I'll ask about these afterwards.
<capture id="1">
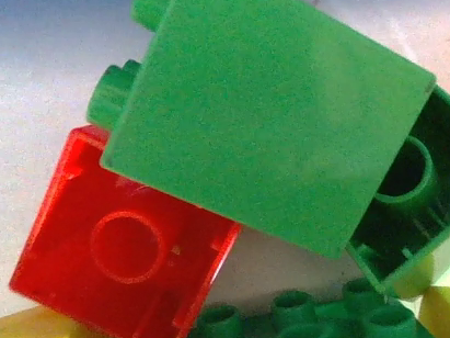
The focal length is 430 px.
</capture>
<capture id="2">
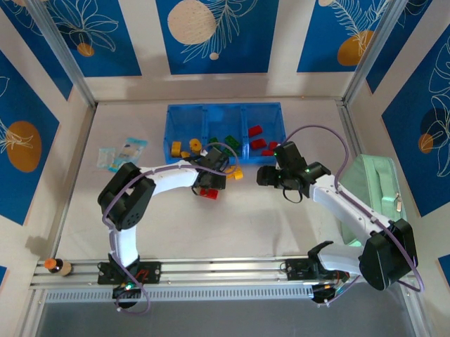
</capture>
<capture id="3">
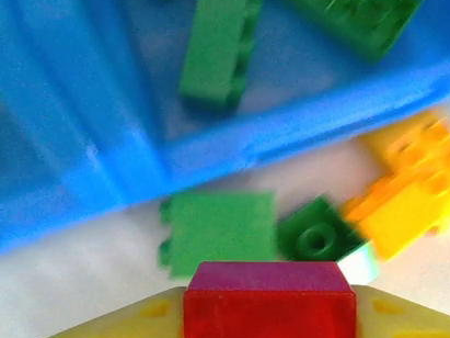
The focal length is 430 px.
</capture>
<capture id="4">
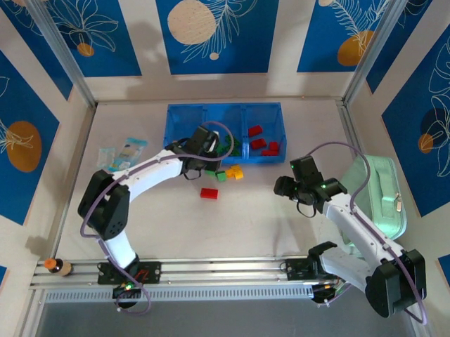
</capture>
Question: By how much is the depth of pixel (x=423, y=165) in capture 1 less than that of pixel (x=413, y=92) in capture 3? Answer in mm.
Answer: 65 mm

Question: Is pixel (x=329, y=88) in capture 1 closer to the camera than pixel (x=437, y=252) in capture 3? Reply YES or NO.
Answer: YES

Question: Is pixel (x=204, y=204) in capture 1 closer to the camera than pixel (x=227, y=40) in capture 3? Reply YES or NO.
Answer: YES

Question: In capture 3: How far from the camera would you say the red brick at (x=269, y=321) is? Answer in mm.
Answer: 74 mm

